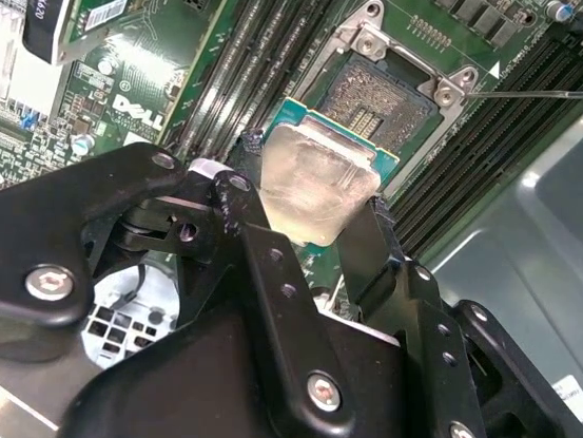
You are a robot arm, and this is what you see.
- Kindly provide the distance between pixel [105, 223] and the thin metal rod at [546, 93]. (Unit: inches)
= 8
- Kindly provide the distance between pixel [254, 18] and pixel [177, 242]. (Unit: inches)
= 5
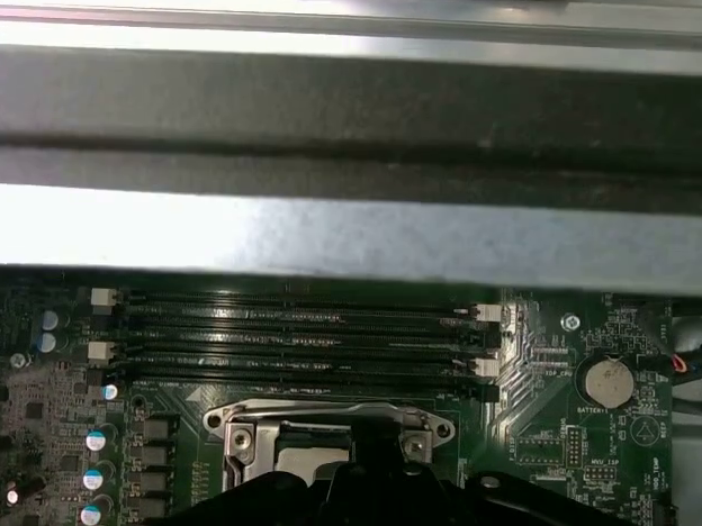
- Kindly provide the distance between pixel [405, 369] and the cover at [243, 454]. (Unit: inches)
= 3
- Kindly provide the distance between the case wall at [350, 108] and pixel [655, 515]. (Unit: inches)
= 9
